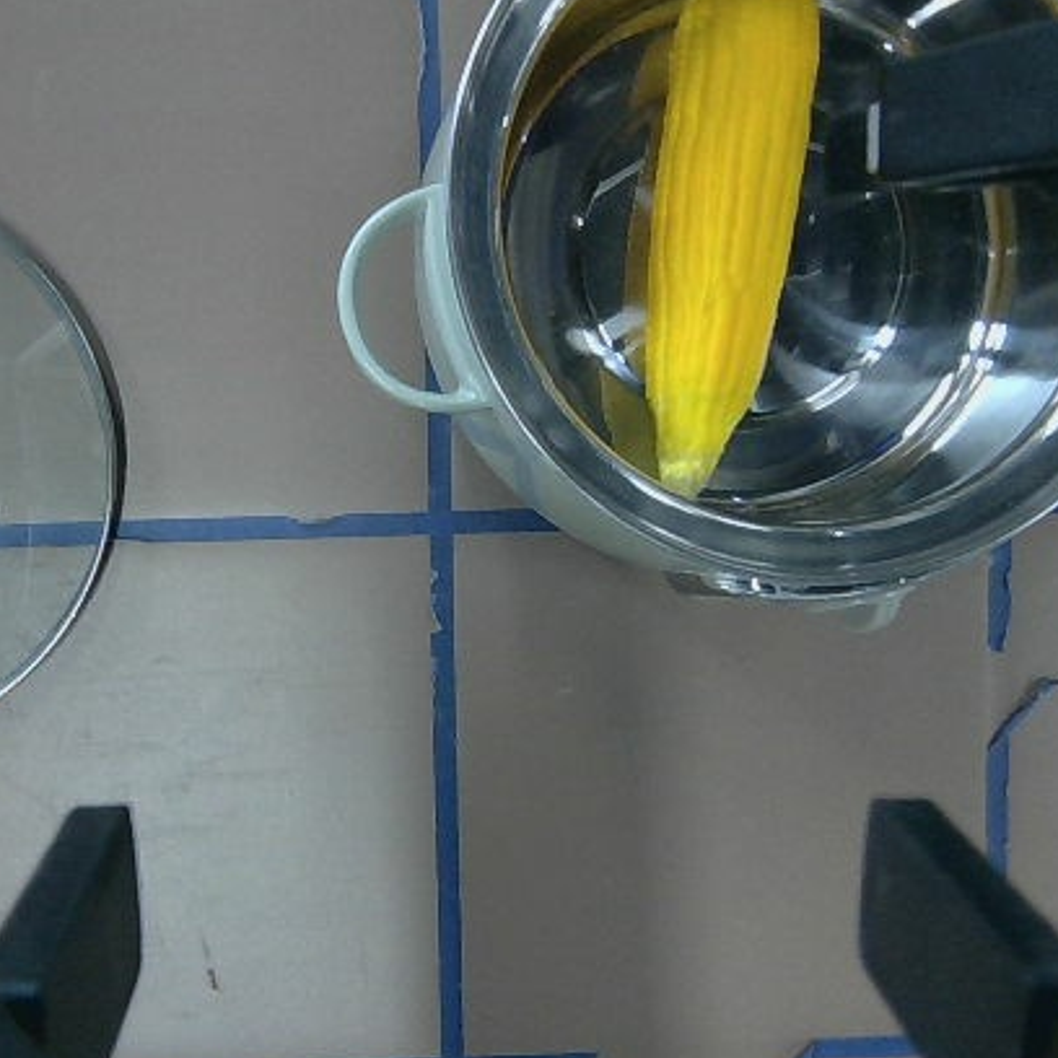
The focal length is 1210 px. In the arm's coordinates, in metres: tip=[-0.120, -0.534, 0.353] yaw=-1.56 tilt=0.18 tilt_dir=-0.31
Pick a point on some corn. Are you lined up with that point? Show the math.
Corn: at (748, 29)
Spot straight below the gripper: (412, 604)
Error right in the picture ≈ 0.113 m
Error up in the picture ≈ 0.200 m
Picture right, in the arm's axes = (cos(yaw), sin(yaw)) = (cos(-1.56), sin(-1.56)) = (0.011, -1.000)
Picture up, in the arm's axes = (-sin(yaw), cos(yaw)) = (1.000, 0.011)
Move = error right × picture right + error up × picture up = 0.113 × (0.011, -1.000) + 0.200 × (1.000, 0.011) = (0.201, -0.111) m
Goal = tip + move = (-0.120, -0.534) + (0.201, -0.111) = (0.081, -0.645) m
Length of the move = √(0.201² + (-0.111)²) = 0.230 m
Lined up (within 0.02 m)? 0.230 ≥ 0.02, so no
